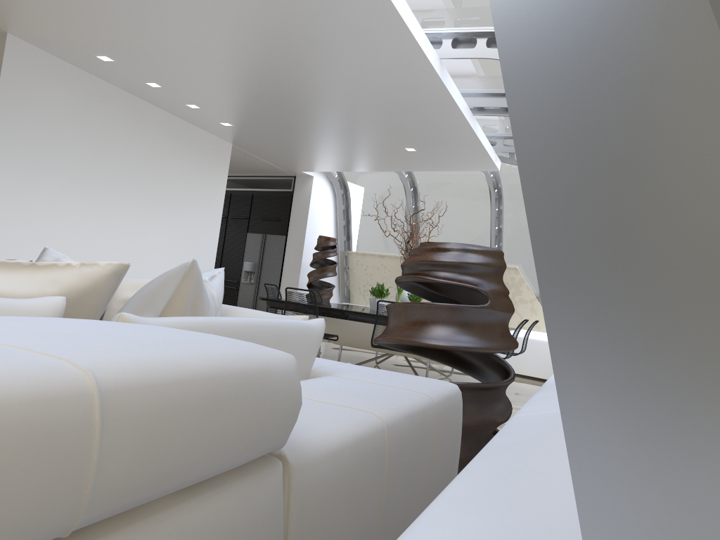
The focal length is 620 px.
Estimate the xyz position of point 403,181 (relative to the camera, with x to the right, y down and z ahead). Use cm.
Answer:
(73, -149, 1053)

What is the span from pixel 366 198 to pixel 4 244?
21.9 ft

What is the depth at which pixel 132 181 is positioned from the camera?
7494mm

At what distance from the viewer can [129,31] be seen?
17.6ft

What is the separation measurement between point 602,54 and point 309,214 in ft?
35.3

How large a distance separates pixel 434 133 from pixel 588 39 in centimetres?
698

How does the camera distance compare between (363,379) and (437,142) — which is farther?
(437,142)

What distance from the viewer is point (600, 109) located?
42cm

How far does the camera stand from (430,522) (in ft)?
2.85

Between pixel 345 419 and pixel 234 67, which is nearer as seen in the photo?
pixel 345 419

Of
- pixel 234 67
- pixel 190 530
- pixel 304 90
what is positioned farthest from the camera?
pixel 304 90

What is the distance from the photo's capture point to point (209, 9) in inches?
184

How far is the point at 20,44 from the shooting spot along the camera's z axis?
19.4ft

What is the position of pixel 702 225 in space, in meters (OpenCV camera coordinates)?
(0.21, -0.03, 0.39)

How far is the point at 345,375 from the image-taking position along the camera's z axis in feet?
6.68

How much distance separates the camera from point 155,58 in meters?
5.95

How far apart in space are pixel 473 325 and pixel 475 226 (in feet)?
25.9

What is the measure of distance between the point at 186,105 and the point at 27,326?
7.23 metres

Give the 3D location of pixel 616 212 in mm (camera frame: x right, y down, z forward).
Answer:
(167, -37, 406)

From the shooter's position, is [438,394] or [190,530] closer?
[190,530]

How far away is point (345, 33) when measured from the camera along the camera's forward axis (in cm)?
477

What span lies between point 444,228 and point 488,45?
18.3 ft

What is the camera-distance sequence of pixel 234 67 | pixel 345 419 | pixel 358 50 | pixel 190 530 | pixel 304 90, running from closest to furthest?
pixel 190 530 → pixel 345 419 → pixel 358 50 → pixel 234 67 → pixel 304 90
